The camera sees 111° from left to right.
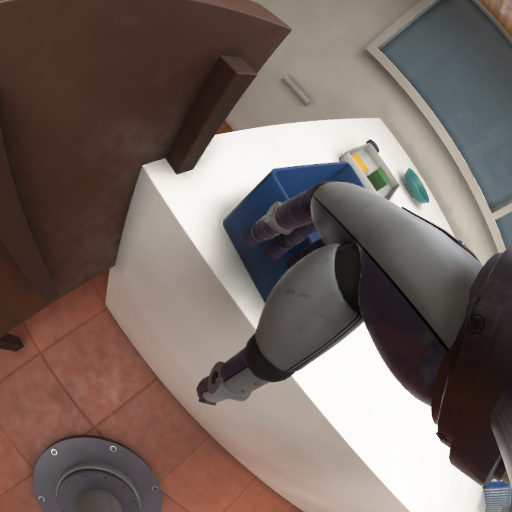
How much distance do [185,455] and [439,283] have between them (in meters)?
1.250

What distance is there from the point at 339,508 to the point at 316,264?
3.234ft

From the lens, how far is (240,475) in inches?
37.94

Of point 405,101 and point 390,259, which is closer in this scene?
point 390,259

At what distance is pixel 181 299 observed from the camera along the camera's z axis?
395 mm

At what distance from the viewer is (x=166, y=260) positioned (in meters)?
0.365

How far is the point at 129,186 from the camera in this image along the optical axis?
1.041 ft

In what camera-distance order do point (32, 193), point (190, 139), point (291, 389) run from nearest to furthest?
1. point (32, 193)
2. point (190, 139)
3. point (291, 389)

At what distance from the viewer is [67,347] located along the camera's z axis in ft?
2.696

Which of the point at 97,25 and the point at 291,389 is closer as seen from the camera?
the point at 97,25

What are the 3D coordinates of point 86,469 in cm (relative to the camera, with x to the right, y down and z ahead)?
(-60.0, 75.6, 58.1)

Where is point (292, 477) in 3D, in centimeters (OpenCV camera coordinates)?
(11.1, 67.2, 60.2)

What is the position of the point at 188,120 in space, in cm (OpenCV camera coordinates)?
(-7.4, -15.0, 26.0)

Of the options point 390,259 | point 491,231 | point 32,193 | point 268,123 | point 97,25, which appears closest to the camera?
point 390,259

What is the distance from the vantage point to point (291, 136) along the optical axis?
51.1 centimetres

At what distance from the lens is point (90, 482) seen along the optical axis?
21.68 inches

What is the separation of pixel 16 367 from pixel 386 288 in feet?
3.966

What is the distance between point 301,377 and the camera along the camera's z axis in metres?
0.306

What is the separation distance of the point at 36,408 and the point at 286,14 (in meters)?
2.375

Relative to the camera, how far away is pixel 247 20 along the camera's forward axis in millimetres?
166

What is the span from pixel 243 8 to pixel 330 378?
0.437m

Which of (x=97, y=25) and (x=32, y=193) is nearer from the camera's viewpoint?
(x=97, y=25)

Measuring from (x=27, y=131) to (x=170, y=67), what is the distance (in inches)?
4.97
